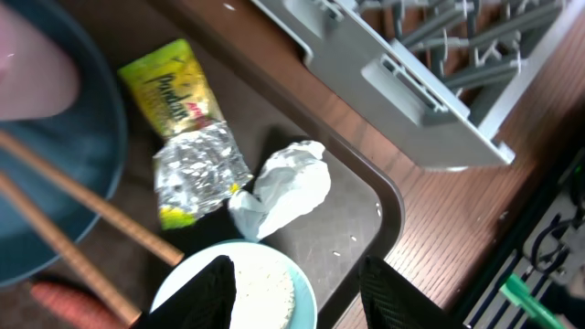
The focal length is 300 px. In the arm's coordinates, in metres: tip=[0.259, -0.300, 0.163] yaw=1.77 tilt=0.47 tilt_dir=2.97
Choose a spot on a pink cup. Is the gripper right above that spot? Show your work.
Pink cup: pixel (39, 79)
Where the gripper would land: (260, 204)
Error right in the image ≈ -0.131 m
Error up in the image ≈ 0.079 m
Image right, in the arm's axes = (cos(yaw), sin(yaw)) = (cos(1.77), sin(1.77)) = (-0.198, 0.980)
Image up, in the arm's axes = (-sin(yaw), cos(yaw)) = (-0.980, -0.198)
Move = error right * image right + error up * image up = -0.131 * (-0.198, 0.980) + 0.079 * (-0.980, -0.198) = (-0.051, -0.144) m
Goal = tip + move = (0.259, -0.300) + (-0.051, -0.144) = (0.208, -0.444) m
Length of the move = sqrt((-0.051)^2 + (-0.144)^2) = 0.153 m
Lined up (within 0.02 m)? 0.153 >= 0.02, so no
